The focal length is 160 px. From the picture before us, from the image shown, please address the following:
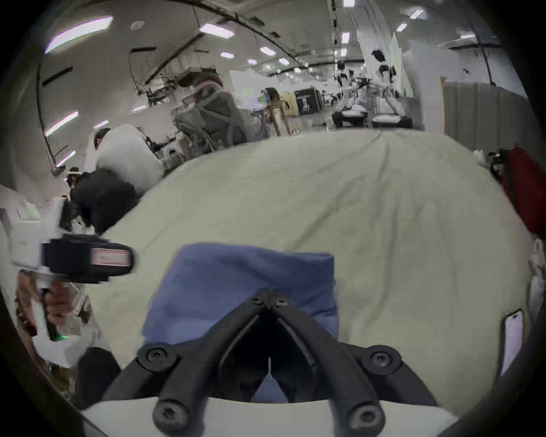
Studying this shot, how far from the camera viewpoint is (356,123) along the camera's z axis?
2766mm

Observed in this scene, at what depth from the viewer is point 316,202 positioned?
0.305 metres

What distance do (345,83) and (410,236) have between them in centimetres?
369.0

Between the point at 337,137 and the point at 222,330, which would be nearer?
the point at 222,330

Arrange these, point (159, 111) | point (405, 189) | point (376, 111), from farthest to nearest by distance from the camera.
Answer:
point (159, 111) → point (376, 111) → point (405, 189)

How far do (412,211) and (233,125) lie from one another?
1.246 meters

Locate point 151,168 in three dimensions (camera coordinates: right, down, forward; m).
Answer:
(-0.989, -0.412, 1.034)

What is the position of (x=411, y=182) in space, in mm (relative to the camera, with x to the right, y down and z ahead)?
(315, -83, 274)

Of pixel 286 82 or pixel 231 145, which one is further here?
pixel 286 82

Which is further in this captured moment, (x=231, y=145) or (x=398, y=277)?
(x=231, y=145)

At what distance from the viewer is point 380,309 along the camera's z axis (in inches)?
5.14

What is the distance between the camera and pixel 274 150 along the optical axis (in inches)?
27.44

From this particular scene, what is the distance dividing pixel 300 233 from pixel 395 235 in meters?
0.147

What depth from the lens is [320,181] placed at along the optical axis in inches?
14.47

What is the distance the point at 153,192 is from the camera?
86.1 centimetres

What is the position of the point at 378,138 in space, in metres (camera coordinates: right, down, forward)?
(0.455, -0.343, 0.546)

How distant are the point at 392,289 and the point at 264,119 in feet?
5.081

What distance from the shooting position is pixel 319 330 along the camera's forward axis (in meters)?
0.062

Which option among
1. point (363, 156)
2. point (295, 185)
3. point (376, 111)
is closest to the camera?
point (295, 185)

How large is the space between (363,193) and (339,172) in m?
0.112

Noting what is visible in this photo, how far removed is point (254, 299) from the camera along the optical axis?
0.091 meters

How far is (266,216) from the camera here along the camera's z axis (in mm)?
308

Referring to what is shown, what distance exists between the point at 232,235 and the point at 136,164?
1273 millimetres
